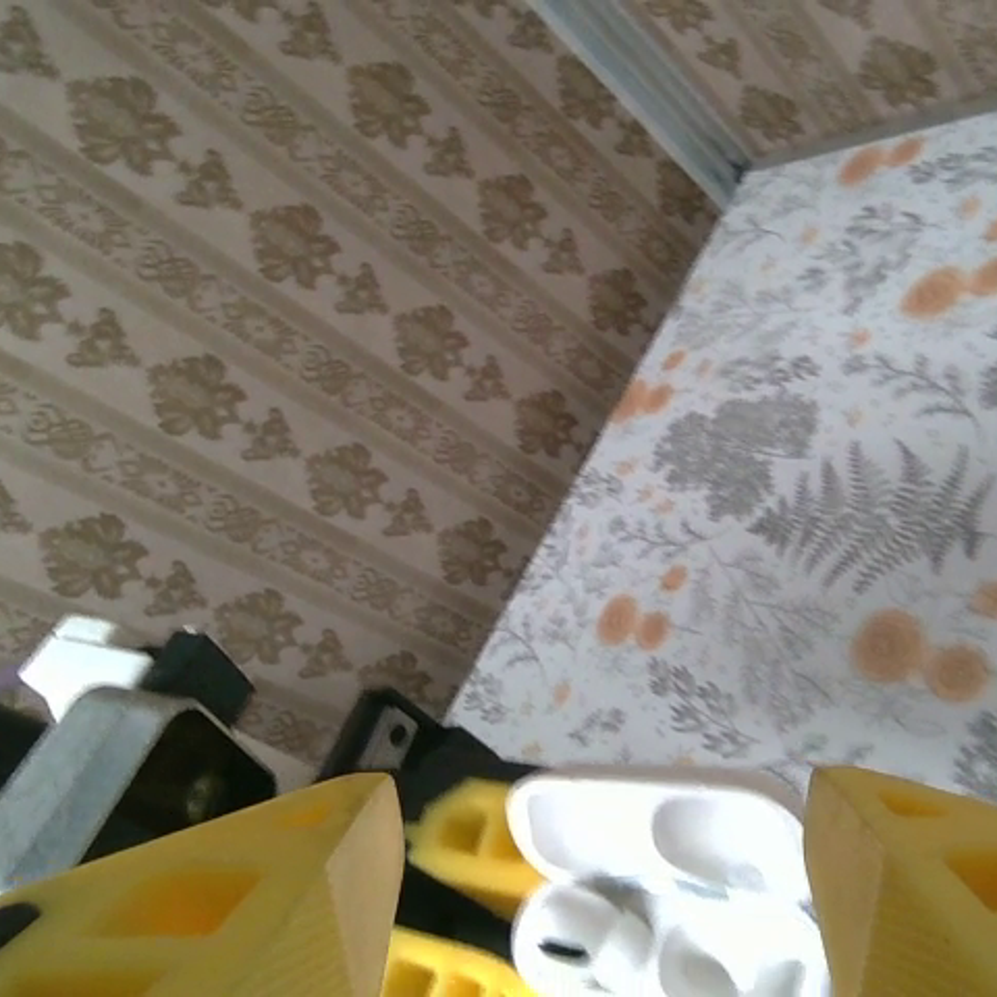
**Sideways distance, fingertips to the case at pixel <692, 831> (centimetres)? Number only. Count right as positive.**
1.6

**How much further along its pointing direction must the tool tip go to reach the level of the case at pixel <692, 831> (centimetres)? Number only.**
3.3

